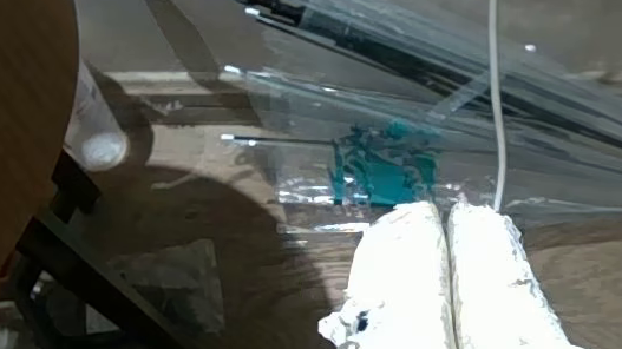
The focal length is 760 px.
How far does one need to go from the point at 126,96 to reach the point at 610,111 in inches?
21.08

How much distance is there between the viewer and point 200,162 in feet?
2.922

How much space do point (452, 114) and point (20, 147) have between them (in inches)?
16.83

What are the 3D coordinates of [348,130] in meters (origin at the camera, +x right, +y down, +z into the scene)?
(0.036, -0.039, 0.715)

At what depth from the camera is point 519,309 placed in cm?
8.6

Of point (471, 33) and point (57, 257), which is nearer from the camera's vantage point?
point (57, 257)

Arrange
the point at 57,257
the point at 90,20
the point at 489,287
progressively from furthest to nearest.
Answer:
the point at 90,20 → the point at 57,257 → the point at 489,287

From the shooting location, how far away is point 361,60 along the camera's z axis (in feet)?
2.254

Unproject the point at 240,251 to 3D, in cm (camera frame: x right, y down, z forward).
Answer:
(-7.5, 8.6, 82.8)

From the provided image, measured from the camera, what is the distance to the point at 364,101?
69.6 cm

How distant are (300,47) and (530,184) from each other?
9.88 inches

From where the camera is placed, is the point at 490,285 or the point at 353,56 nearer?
the point at 490,285

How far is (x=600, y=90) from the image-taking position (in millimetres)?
696

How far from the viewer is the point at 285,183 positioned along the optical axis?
0.752 meters

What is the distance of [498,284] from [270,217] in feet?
2.479

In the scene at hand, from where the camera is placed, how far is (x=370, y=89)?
702 mm

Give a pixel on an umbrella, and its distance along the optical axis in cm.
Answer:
[514, 105], 66.9 cm

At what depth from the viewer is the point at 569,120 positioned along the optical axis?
67.9 cm
